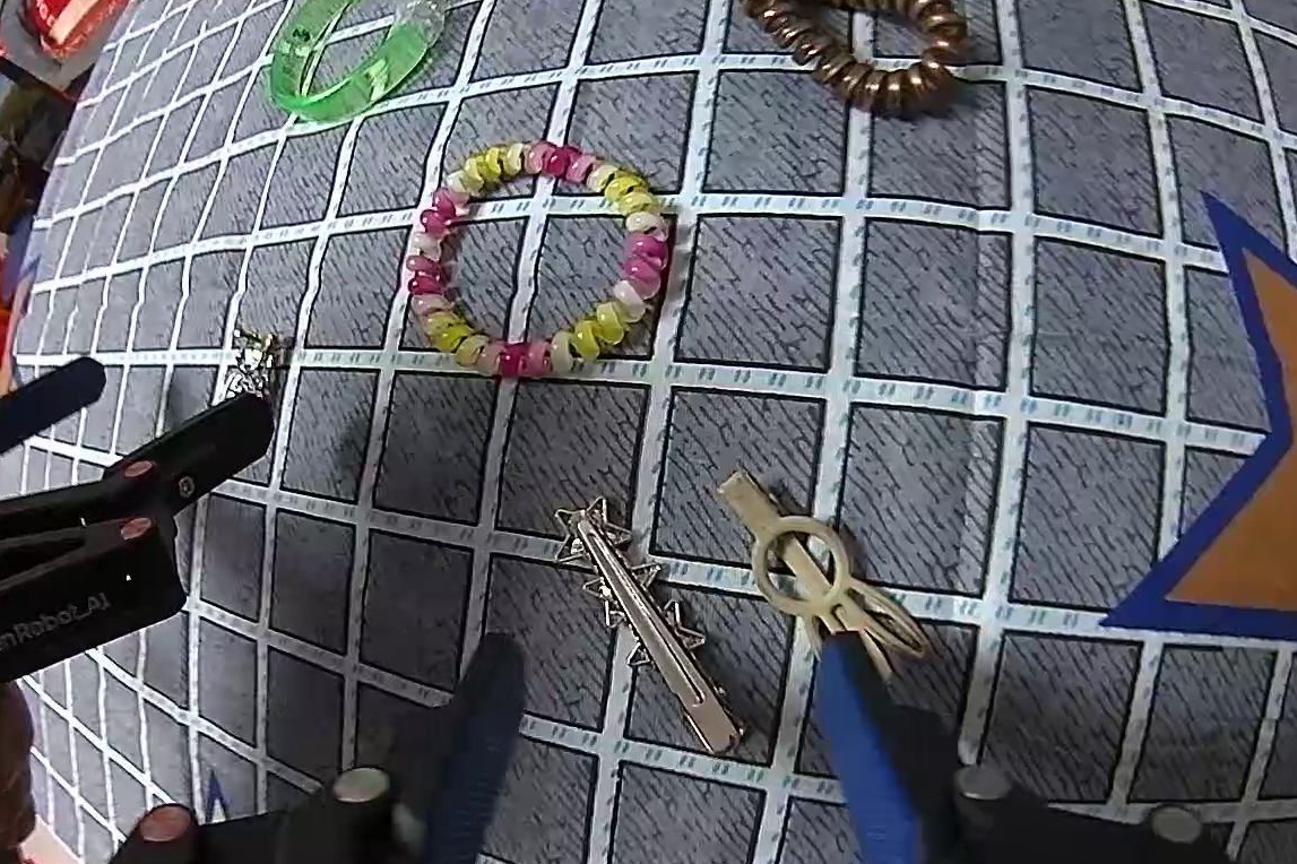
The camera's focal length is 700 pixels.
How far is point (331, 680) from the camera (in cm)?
17.6
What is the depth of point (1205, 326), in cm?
12.0
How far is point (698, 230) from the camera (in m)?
0.16
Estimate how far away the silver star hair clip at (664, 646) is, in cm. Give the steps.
Actual size ~ 6.3 cm
Edges: (574, 510), (732, 749)
Apparent size = sqrt((732 - 574)**2 + (749 - 510)**2) = 287 px
Depth = focal length * actual size / apparent size = 700 * 6.3 / 287 = 15.4 cm
